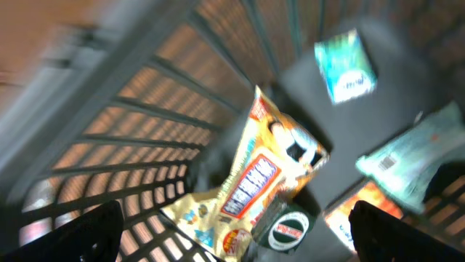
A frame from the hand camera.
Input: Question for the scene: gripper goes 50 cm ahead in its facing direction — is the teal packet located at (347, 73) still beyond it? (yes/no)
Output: No.
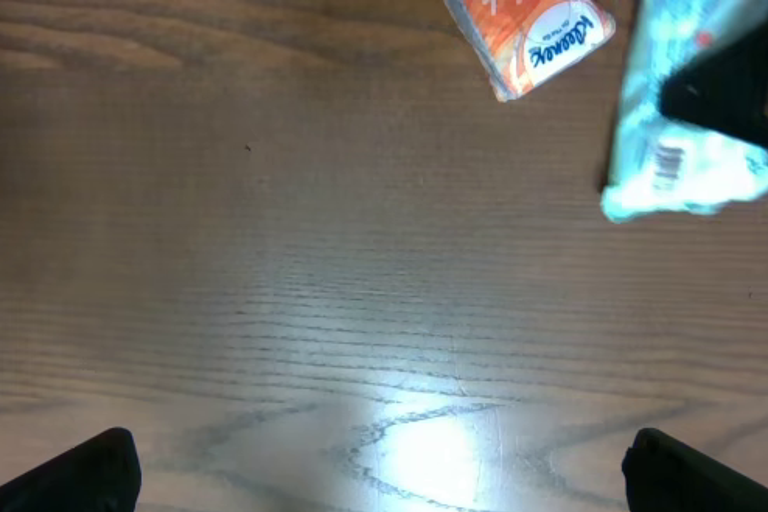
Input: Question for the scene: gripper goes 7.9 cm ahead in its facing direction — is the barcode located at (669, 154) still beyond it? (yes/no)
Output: Yes.
